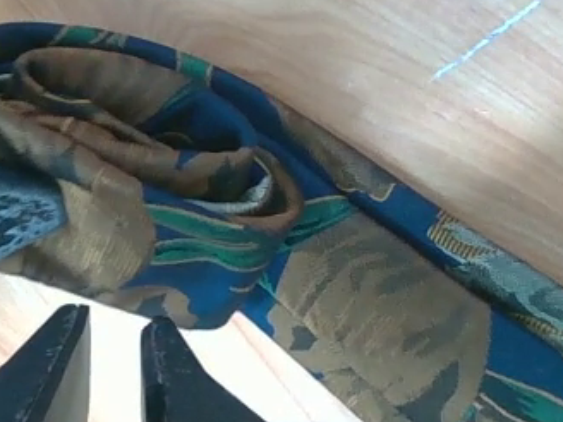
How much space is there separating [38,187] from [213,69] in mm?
47

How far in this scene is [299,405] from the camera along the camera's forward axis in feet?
0.65

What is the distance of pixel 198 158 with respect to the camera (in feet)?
0.48

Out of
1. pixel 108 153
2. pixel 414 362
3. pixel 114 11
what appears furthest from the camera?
pixel 114 11

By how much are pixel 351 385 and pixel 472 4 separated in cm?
8.5

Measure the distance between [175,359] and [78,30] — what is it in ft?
0.26

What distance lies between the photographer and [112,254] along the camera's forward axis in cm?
14.9

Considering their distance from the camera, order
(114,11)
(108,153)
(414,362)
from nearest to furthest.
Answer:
(108,153) < (414,362) < (114,11)

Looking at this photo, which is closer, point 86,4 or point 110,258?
point 110,258

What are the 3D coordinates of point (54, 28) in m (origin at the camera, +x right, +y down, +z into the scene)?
(-0.047, -0.038, 0.149)

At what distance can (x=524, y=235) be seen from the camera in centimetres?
15.7

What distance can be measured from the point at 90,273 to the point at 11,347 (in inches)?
4.53

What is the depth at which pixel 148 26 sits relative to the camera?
0.18 m

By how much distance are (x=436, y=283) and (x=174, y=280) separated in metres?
0.05

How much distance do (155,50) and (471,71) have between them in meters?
0.06

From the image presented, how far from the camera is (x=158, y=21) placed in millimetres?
178

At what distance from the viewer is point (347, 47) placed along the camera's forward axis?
0.16 meters

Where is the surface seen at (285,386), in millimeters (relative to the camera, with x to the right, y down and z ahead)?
(0, 46, 197)

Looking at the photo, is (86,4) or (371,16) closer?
(371,16)

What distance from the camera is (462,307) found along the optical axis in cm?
15.8

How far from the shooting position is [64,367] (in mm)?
105

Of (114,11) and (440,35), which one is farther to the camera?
(114,11)

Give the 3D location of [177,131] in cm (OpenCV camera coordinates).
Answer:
(-2.2, -1.7, 15.6)
